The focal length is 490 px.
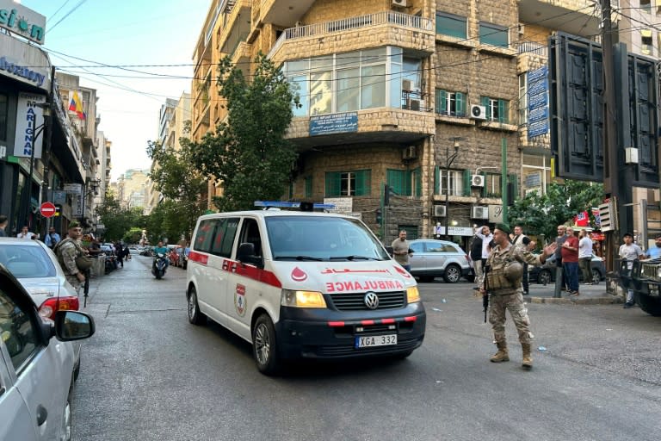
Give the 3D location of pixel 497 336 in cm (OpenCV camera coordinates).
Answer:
(212, 148, 623)

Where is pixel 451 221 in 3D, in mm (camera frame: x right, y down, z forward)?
(6764, 72, 27344)

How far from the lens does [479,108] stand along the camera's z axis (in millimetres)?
27781

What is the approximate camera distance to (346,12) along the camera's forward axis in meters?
27.9

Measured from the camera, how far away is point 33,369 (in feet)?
6.85

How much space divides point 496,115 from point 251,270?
1045 inches

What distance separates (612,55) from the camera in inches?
529

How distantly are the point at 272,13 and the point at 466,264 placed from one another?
64.5ft

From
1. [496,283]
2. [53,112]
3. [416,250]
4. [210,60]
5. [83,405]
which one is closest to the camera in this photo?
[83,405]

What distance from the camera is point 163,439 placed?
3758mm

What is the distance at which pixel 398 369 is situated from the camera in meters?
5.72

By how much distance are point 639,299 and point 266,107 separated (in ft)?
61.3

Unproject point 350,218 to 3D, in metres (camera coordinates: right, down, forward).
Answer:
(0.29, -0.03, 6.93)

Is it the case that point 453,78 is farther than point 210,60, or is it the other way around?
point 210,60

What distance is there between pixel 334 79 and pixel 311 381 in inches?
889

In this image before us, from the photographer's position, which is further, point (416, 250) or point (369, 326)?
point (416, 250)

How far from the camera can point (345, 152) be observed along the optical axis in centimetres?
2770

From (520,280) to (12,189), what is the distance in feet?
79.3

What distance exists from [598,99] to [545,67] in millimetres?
8512

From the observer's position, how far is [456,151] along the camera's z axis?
2639 cm

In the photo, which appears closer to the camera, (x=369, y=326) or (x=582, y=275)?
(x=369, y=326)

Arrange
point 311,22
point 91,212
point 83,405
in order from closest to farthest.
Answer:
point 83,405 < point 311,22 < point 91,212

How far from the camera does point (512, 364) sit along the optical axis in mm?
6109
